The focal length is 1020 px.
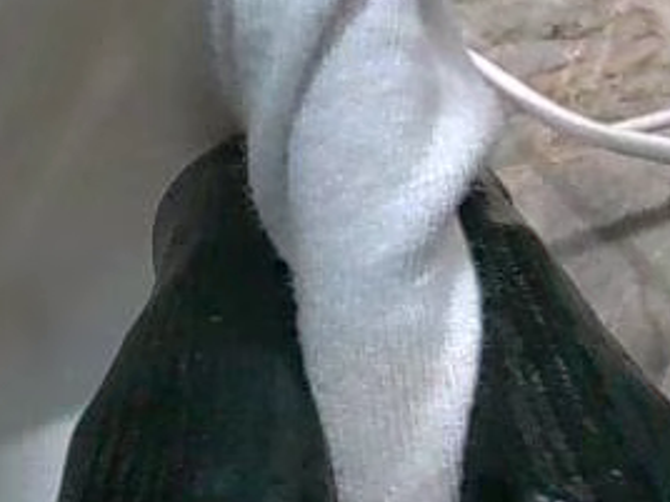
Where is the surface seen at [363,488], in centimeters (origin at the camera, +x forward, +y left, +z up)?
(6.0, -0.2, -1.3)

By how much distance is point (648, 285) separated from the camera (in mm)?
1101

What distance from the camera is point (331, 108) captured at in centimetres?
6.3

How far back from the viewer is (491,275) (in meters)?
0.065

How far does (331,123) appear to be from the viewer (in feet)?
0.205

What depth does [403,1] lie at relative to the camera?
6.5cm

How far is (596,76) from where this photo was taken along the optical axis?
1.129 meters

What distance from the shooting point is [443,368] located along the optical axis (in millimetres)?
61

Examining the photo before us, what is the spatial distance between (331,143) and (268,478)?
0.067 feet

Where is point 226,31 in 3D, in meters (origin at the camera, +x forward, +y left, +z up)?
(0.074, 0.008, 0.016)

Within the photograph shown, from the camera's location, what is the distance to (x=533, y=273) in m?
0.066

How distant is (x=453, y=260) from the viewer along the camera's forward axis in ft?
0.209

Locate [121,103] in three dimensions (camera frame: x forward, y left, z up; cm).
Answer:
(9.1, 1.9, 1.3)

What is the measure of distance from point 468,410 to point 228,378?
14mm

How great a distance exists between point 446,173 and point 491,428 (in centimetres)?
1.6

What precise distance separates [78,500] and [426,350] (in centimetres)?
2.1

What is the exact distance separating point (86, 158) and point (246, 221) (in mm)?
34
